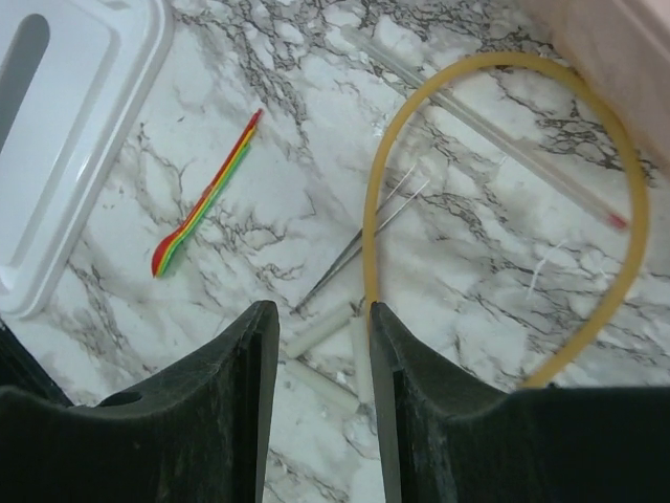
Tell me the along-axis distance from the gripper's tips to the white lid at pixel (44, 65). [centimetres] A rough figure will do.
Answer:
26 centimetres
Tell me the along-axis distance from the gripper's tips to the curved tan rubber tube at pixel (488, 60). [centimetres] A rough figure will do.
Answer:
17 centimetres
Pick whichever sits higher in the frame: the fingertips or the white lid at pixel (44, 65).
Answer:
The white lid at pixel (44, 65)
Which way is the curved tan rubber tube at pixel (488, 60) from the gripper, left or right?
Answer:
Right
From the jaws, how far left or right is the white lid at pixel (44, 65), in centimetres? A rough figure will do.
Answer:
23 centimetres to the left
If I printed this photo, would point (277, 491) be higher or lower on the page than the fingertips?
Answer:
Lower
